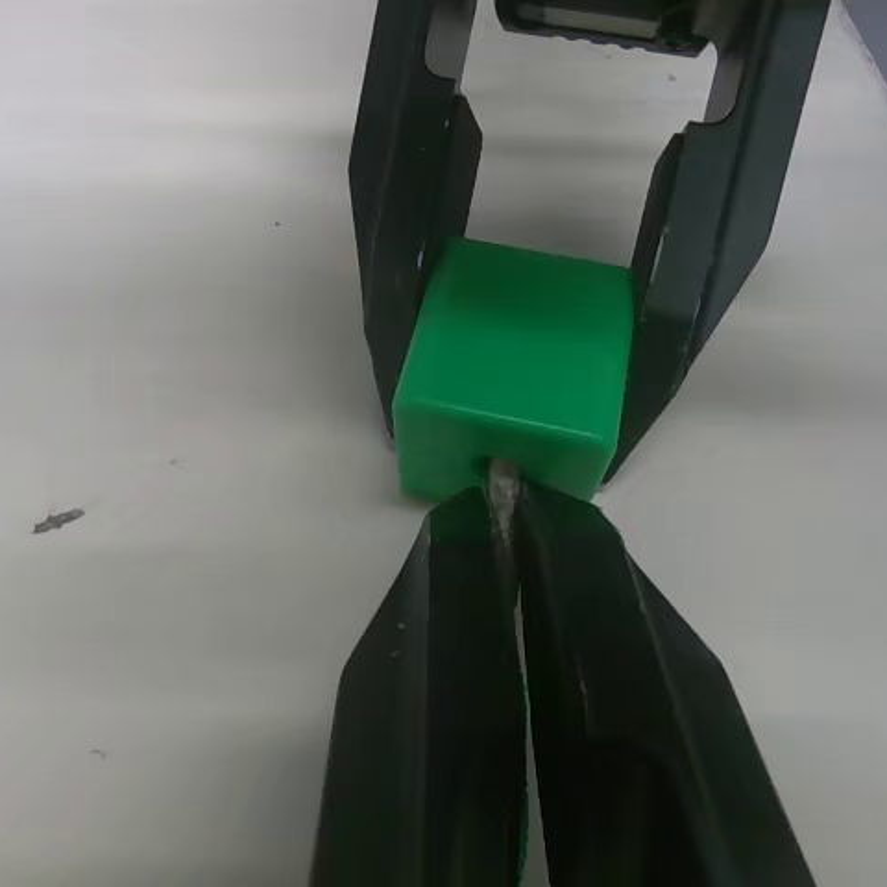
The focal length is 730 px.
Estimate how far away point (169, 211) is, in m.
0.149
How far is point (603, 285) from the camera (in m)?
0.099
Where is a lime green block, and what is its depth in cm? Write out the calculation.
Position in the image: (516, 368)
Edge pixels: (405, 363), (621, 396)
Size in the image = √((621 - 405)² + (396 - 363)²) = 219 px
Real size ≈ 2.7 cm
Distance from the camera = focal length × real size / size in the image = 730 × 2.7 / 219 = 9.0 cm
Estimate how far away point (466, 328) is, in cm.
9.5
